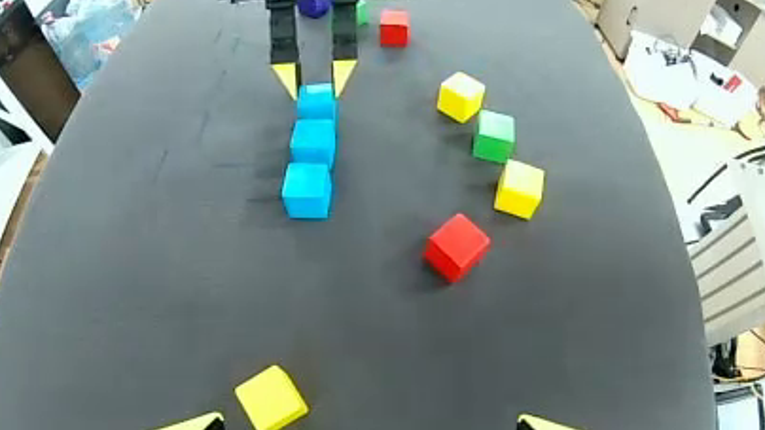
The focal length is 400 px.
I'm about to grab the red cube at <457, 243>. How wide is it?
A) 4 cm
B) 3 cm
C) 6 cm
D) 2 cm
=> A) 4 cm
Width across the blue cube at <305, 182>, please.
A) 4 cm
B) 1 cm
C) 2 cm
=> A) 4 cm
